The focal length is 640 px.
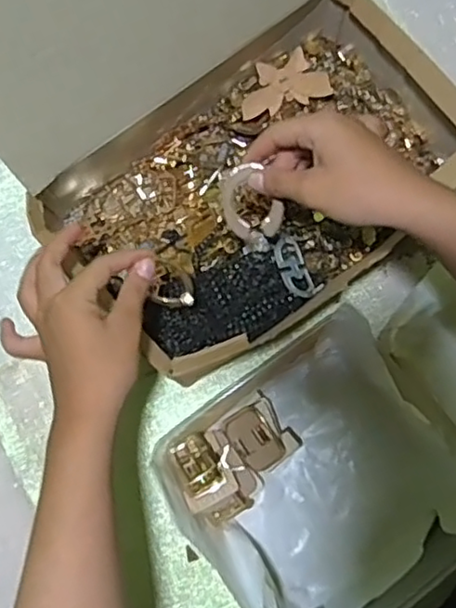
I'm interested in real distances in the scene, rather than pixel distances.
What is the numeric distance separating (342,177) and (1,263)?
362mm

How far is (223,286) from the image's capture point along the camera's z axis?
517 mm

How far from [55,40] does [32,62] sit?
0.073 feet

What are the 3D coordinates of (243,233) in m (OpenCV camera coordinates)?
(0.011, -0.051, 0.450)

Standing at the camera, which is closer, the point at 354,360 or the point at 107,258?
the point at 107,258

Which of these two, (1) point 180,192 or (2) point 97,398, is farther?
(1) point 180,192

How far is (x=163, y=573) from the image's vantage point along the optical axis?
54.7cm

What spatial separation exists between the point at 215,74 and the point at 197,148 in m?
0.079

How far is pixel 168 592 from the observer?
0.544 m

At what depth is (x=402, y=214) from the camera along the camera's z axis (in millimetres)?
376

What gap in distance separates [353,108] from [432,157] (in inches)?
3.56

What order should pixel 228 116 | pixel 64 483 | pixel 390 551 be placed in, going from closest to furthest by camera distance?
pixel 64 483
pixel 390 551
pixel 228 116

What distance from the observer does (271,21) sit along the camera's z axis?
49.9 centimetres

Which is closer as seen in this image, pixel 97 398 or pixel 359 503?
pixel 97 398

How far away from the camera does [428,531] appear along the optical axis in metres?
0.513

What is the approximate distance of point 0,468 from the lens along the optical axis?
57.4 centimetres

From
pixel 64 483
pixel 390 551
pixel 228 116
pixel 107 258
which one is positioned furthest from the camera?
pixel 228 116

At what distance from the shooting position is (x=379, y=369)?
1.636 ft

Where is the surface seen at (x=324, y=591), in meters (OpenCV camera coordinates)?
(0.076, 0.223, 0.528)

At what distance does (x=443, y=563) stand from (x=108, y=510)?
260mm

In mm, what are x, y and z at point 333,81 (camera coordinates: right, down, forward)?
(100, -210, 579)

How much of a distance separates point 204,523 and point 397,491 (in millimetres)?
156

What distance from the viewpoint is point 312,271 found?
55.5 centimetres
